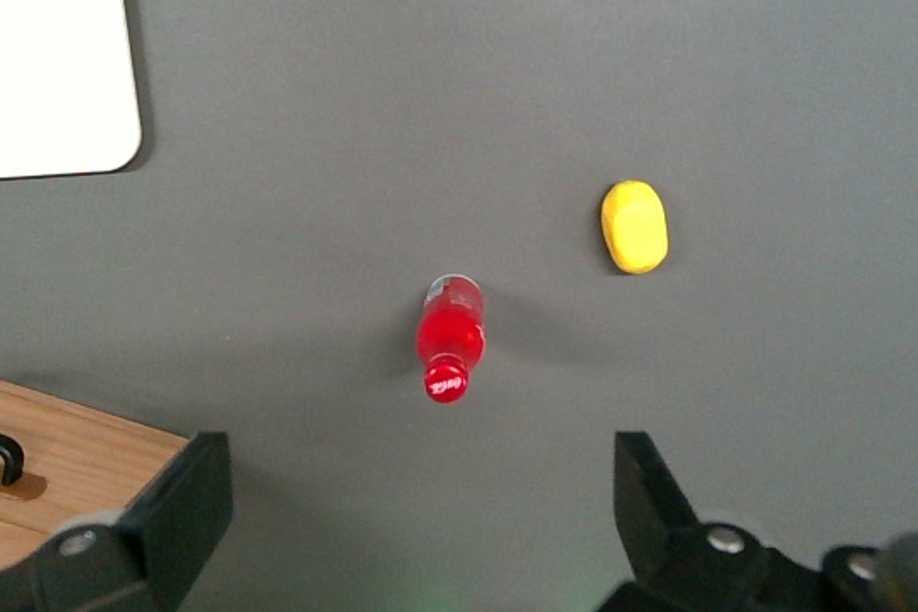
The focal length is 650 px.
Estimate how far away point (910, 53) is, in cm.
56.1
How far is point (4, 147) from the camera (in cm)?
58.3
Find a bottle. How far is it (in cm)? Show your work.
Position in the image: (450, 338)
Edge pixels: (416, 338), (484, 338)
Size in the image = 484 − 416 = 68 px
Physical size ≈ 5.0 cm
Distance from the camera = focal length × physical size / size in the image = 650 × 5.0 / 68 = 47.8 cm
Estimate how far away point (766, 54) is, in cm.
56.3
